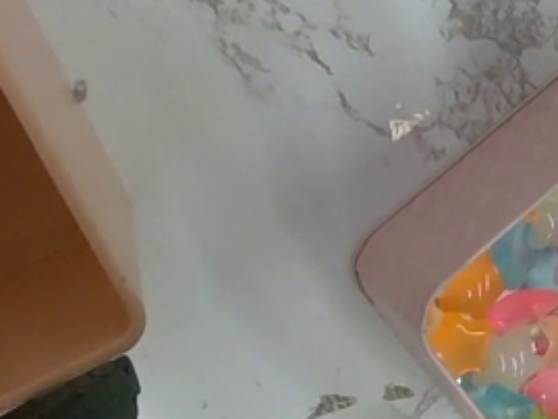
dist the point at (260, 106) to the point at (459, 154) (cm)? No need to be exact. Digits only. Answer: 6
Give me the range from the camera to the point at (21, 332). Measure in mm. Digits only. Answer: 155
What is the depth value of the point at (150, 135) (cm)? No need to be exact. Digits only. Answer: 21
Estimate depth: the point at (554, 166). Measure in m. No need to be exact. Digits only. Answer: 0.18
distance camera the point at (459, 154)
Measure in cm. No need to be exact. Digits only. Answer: 22
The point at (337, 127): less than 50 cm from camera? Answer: Yes
